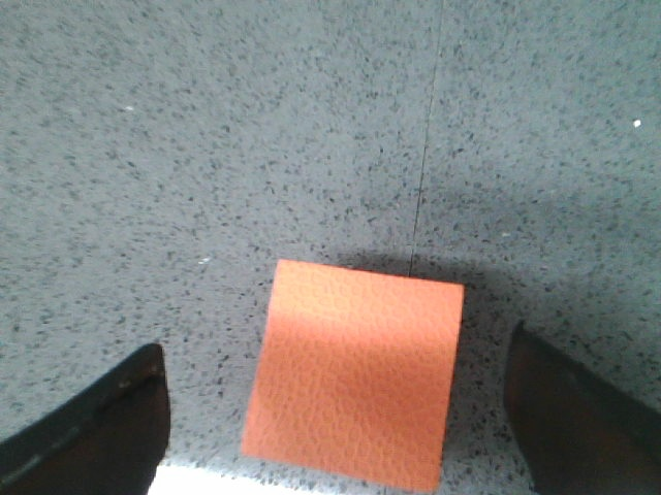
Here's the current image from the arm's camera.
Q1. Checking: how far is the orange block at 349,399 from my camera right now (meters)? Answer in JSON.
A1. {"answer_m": 0.153}

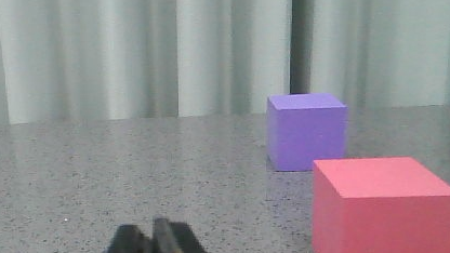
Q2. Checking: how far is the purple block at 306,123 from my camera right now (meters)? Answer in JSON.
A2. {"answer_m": 0.475}

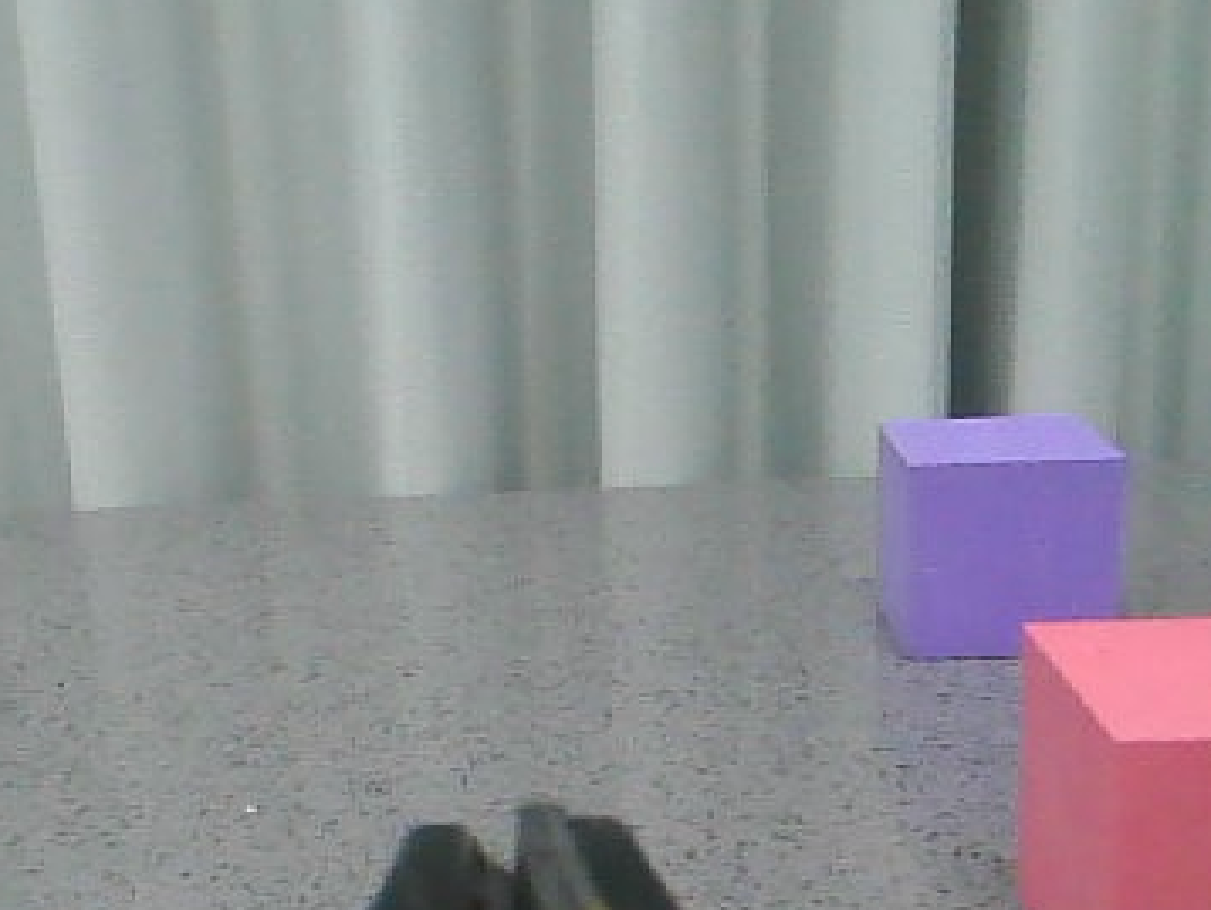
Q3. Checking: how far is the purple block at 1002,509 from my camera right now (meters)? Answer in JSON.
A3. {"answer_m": 0.476}

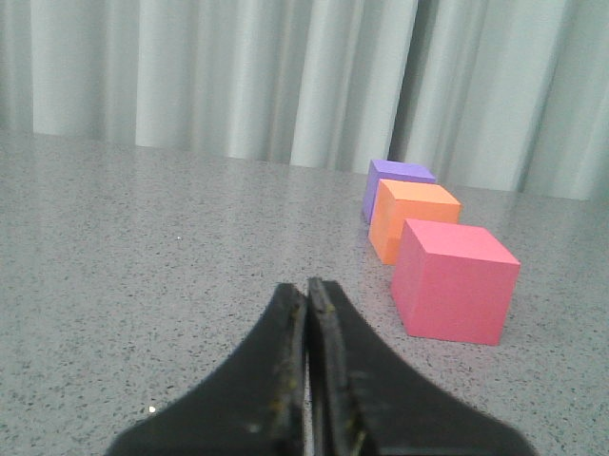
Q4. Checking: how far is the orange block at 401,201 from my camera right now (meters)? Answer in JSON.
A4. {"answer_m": 0.391}

